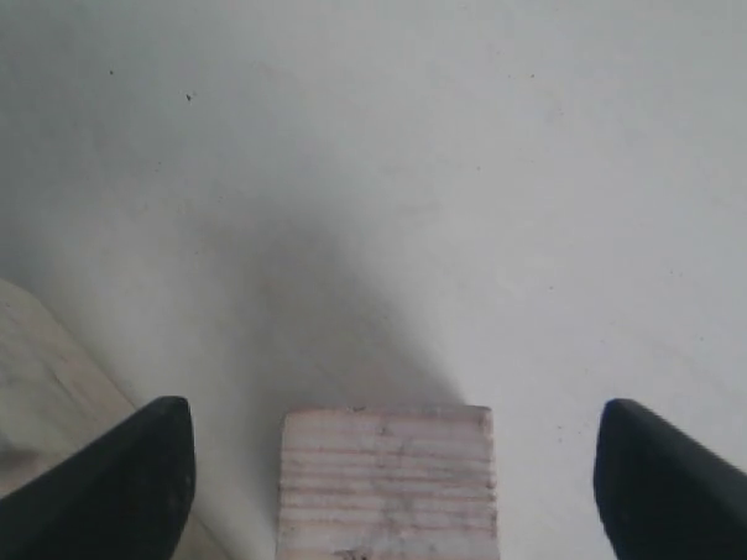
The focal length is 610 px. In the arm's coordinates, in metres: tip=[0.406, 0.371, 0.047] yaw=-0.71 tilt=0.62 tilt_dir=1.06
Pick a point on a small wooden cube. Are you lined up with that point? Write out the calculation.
Small wooden cube: pixel (388, 509)
Where the gripper would land, going straight down: (402, 434)
Error right in the picture ≈ -0.003 m
Error up in the picture ≈ -0.017 m
Picture right, in the arm's axes = (cos(yaw), sin(yaw)) = (cos(-0.71), sin(-0.71)) = (0.758, -0.652)
Picture up, in the arm's axes = (-sin(yaw), cos(yaw)) = (0.652, 0.758)
Move = error right * picture right + error up * picture up = -0.003 * (0.758, -0.652) + (-0.017) * (0.652, 0.758) = (-0.013, -0.011) m
New position = tip + move = (0.406, 0.371) + (-0.013, -0.011) = (0.393, 0.360) m
Distance to move = sqrt((-0.013)^2 + (-0.011)^2) = 0.017 m
Lined up (within 0.02 m)? 0.017 < 0.02, so yes
